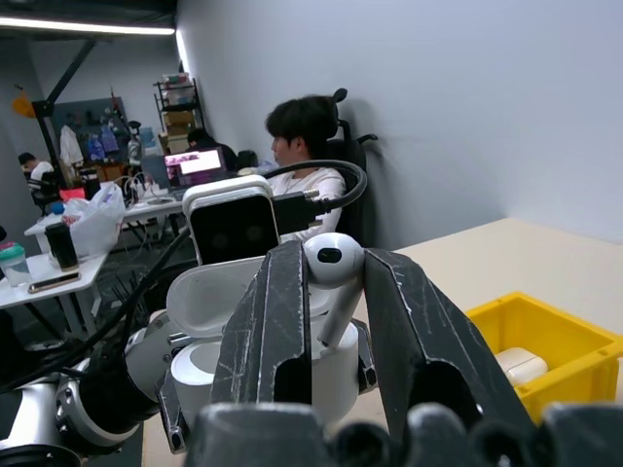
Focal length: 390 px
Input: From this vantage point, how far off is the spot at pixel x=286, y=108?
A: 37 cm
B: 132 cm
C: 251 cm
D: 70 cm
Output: B
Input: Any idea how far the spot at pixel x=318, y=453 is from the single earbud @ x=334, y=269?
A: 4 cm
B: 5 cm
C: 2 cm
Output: B
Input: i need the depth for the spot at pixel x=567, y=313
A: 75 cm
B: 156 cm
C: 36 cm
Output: C
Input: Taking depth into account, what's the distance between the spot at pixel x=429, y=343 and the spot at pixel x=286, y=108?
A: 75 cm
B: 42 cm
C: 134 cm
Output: C
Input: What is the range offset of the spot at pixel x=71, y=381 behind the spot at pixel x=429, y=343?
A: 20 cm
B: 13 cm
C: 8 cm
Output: A
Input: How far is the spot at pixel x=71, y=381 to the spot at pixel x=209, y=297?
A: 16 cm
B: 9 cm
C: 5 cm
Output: A
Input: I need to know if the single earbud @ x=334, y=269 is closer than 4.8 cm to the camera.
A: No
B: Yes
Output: A
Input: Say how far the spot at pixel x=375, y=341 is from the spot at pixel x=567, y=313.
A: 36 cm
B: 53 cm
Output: A
